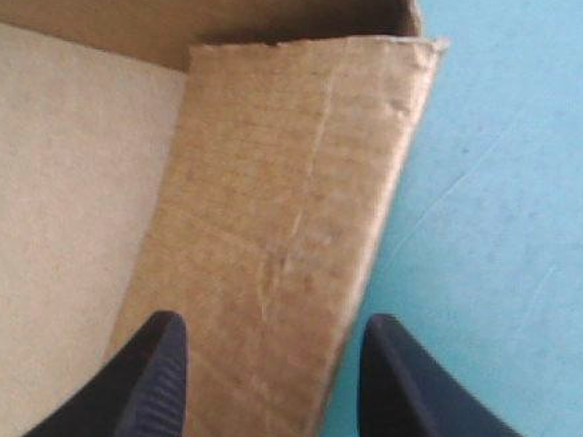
Input: What's the 3D distance the spot at pixel (88, 330) to the spot at pixel (571, 227), in cm?
Output: 17.6
Input: What's the depth of the spot at pixel (345, 429) in this frame, in cm?
Output: 23.4
Input: Range to the spot at pixel (79, 46), in cm?
Output: 25.7
Input: Give me the range from the camera to the spot at pixel (19, 338). Use cm.
Output: 24.9
Input: how far between the spot at pixel (19, 338) and the spot at pixel (110, 102)
Use cm.
Output: 9.6
Input: Give me the depth of the spot at pixel (504, 155). Use cm.
Output: 23.7
Input: Camera-to-spot at pixel (110, 102) range, in cm?
Output: 25.3
Input: I want to know how far the spot at pixel (88, 330) is from the camera. Use cm.
Output: 24.6
